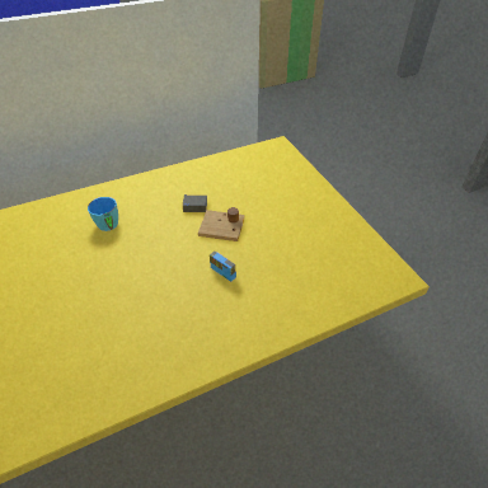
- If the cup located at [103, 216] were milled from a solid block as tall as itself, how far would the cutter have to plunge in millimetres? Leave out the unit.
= 59
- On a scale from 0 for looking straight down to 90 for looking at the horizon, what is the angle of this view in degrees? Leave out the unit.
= 44
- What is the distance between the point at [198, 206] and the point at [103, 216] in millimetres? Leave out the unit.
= 229
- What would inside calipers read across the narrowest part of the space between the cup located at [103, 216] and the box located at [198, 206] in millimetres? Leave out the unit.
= 155
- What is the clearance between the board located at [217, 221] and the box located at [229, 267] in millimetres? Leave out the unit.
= 78
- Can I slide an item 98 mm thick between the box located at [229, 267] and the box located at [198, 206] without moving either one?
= Yes
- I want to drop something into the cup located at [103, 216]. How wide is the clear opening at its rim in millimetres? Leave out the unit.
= 62
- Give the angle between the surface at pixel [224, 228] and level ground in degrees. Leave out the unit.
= 2
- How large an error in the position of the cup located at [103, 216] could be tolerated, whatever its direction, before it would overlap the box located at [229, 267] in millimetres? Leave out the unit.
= 266
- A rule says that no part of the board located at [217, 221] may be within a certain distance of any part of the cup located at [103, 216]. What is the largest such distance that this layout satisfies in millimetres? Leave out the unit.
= 199
